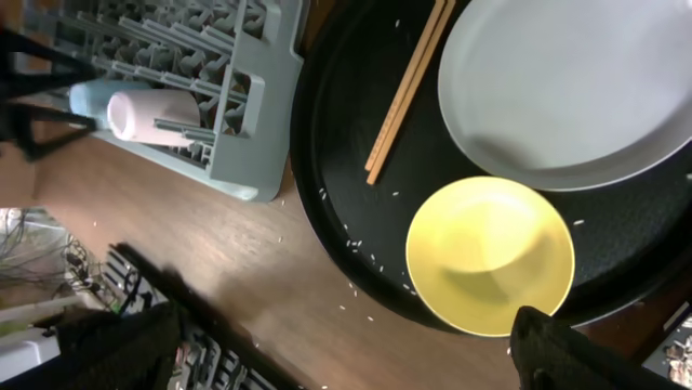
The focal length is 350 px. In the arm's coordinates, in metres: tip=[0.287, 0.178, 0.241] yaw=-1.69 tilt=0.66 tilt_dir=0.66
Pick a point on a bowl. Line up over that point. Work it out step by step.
Bowl: at (491, 255)
Spot straight below the gripper: (476, 239)
Error right in the picture: about 0.012 m
Error up in the picture: about -0.014 m
Picture right, in the arm's axes = (cos(yaw), sin(yaw)) = (cos(-1.69), sin(-1.69)) = (-0.119, -0.993)
Picture up, in the arm's axes = (-sin(yaw), cos(yaw)) = (0.993, -0.119)
Move = error right * picture right + error up * picture up = 0.012 * (-0.119, -0.993) + (-0.014) * (0.993, -0.119) = (-0.015, -0.010) m
Goal = tip + move = (0.287, 0.178) + (-0.015, -0.010) = (0.272, 0.168) m
Length of the move = sqrt((-0.015)^2 + (-0.010)^2) = 0.018 m
Lined up to begin with (within 0.02 m)? 0.018 < 0.02, so yes
